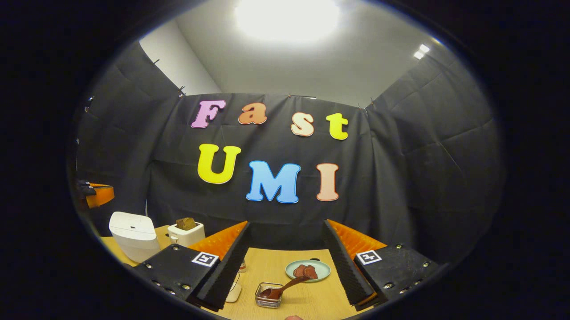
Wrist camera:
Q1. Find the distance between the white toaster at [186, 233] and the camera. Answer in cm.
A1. 44.9 cm

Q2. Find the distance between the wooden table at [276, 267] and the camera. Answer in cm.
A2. 49.7 cm

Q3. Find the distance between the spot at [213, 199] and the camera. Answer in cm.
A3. 88.7 cm

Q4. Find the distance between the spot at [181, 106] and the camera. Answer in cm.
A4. 104.5 cm

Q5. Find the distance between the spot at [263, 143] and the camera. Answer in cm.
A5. 103.8 cm

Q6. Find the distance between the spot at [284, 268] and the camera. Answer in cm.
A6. 48.9 cm

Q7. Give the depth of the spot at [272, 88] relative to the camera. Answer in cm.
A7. 259.9 cm

